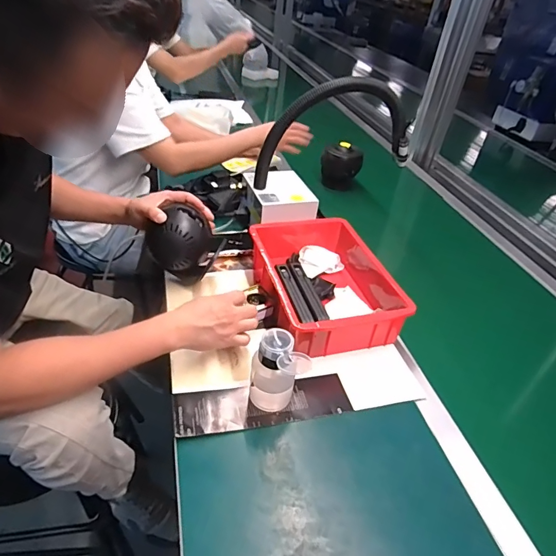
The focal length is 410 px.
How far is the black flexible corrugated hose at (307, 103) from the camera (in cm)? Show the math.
Edge pixels: (261, 149), (409, 123)
Real size ≈ 30.5 cm
Size in the image = √((409 - 261)² + (149 - 123)²) = 150 px
Distance = focal length × real size / size in the image = 410 × 30.5 / 150 = 83.4 cm
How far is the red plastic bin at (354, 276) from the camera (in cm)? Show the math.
Edge pixels: (255, 283), (398, 284)
Real size ≈ 26.7 cm
Size in the image = √((398 - 255)² + (284 - 283)²) = 143 px
Distance = focal length × real size / size in the image = 410 × 26.7 / 143 = 76.6 cm
